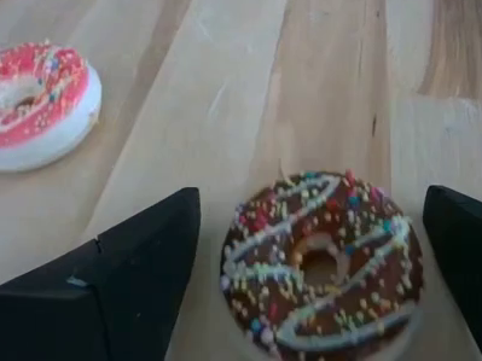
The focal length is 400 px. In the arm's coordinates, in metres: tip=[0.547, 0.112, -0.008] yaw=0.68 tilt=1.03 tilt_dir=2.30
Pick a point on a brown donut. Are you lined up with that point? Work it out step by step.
Brown donut: pixel (321, 262)
Spot straight below the gripper: (323, 208)
Error right in the image ≈ -0.002 m
Error up in the image ≈ -0.017 m
Image right, in the arm's axes = (cos(yaw), sin(yaw)) = (cos(0.68), sin(0.68)) = (0.778, 0.629)
Image up, in the arm's axes = (-sin(yaw), cos(yaw)) = (-0.629, 0.778)
Move = error right * image right + error up * image up = -0.002 * (0.778, 0.629) + (-0.017) * (-0.629, 0.778) = (0.009, -0.014) m
Goal = tip + move = (0.547, 0.112) + (0.009, -0.014) = (0.556, 0.098) m
Distance to move = sqrt(0.009^2 + (-0.014)^2) = 0.017 m
Lined up (within 0.02 m)? 0.017 < 0.02, so yes
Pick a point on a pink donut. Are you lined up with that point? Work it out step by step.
Pink donut: pixel (16, 105)
Spot straight below the gripper: (323, 208)
Error right in the image ≈ -0.101 m
Error up in the image ≈ 0.038 m
Image right, in the arm's axes = (cos(yaw), sin(yaw)) = (cos(0.68), sin(0.68)) = (0.778, 0.629)
Image up, in the arm's axes = (-sin(yaw), cos(yaw)) = (-0.629, 0.778)
Move = error right * image right + error up * image up = -0.101 * (0.778, 0.629) + 0.038 * (-0.629, 0.778) = (-0.102, -0.034) m
Goal = tip + move = (0.547, 0.112) + (-0.102, -0.034) = (0.445, 0.078) m
Distance to move = sqrt((-0.102)^2 + (-0.034)^2) = 0.108 m
Lined up (within 0.02 m)? 0.108 >= 0.02, so no
